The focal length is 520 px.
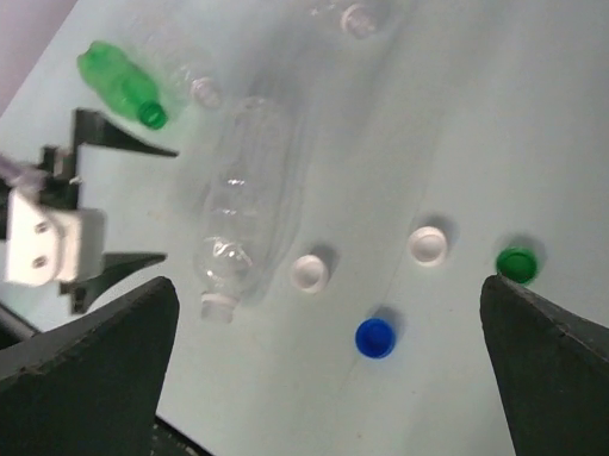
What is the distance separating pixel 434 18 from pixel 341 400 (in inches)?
14.57

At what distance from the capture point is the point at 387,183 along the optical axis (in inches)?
17.79

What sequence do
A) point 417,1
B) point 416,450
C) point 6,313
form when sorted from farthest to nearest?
point 6,313 → point 417,1 → point 416,450

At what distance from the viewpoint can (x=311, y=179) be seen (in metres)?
0.49

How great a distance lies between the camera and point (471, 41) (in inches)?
18.45

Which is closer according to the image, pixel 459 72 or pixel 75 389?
pixel 75 389

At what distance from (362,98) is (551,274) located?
0.798ft

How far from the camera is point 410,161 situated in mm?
451

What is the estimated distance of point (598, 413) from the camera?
0.08 metres

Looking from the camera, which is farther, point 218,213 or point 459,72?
point 218,213

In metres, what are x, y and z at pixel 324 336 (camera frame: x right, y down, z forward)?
(0.017, 0.090, 0.426)

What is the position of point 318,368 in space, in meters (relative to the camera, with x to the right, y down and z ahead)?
(0.012, 0.114, 0.418)

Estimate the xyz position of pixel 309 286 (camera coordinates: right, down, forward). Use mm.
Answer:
(5, 51, 449)

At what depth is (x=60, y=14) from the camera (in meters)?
0.84

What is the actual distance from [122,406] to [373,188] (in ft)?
1.20

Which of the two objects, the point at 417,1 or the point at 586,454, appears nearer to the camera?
the point at 586,454

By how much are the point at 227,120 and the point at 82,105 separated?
0.829 feet

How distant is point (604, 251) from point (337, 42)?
0.34 m

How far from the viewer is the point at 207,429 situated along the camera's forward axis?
0.44 m

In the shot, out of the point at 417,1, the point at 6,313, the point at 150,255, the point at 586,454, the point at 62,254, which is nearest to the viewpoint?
the point at 586,454

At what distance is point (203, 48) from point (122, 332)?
0.58m

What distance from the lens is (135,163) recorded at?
609mm

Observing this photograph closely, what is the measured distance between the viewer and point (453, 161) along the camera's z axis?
1.417 feet
